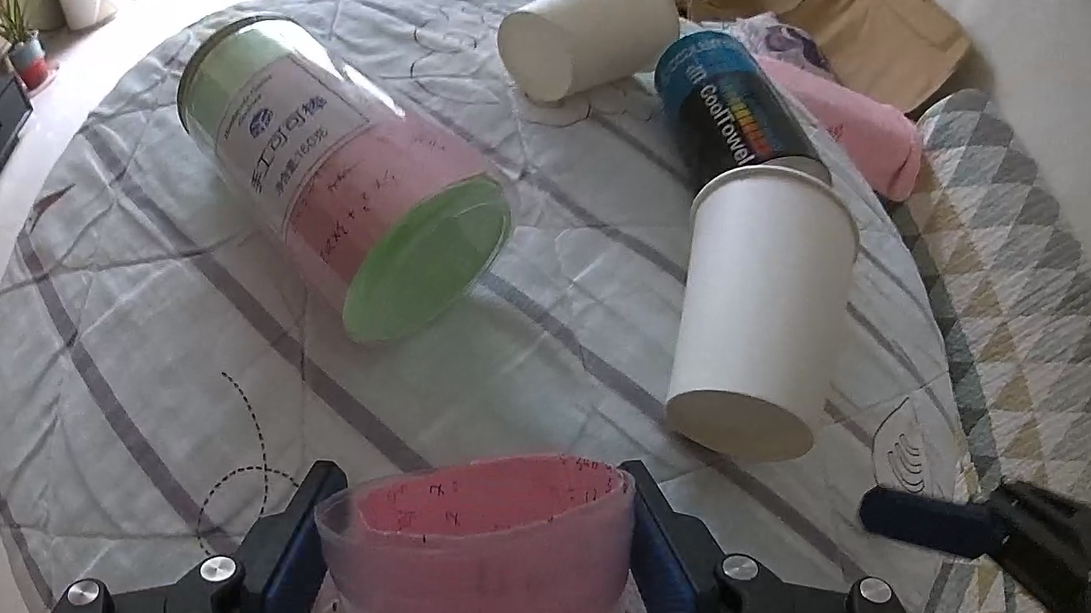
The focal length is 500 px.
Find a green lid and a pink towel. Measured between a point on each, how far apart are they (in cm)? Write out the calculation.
Green lid: pixel (429, 261), depth ≈ 14.0 cm
Pink towel: pixel (858, 125), depth ≈ 68.7 cm
Gap across the image ≈ 85.8 cm
Depth gap = 68.7 − 14.0 = 54.7 cm
Total distance = √(gap across the image² + depth gap²) = √(85.8² + 54.7²) = 101.8 cm
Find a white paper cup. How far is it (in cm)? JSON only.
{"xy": [761, 310], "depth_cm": 13.3}
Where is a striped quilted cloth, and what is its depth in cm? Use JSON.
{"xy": [164, 310], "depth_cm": 15.8}
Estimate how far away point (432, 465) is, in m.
0.150
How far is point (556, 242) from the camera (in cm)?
19.9
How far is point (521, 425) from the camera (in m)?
0.161
